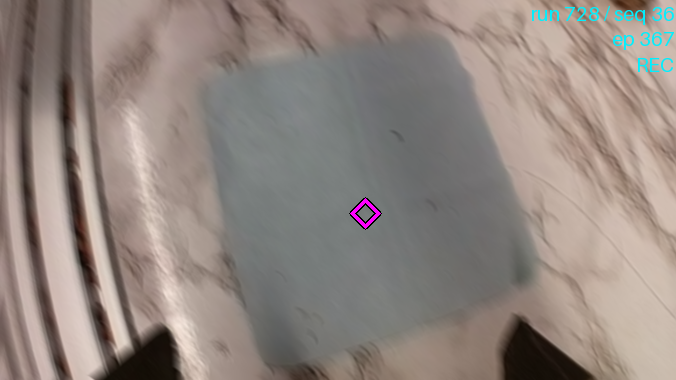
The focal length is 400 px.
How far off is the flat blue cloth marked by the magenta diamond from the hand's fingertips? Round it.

approximately 8 cm

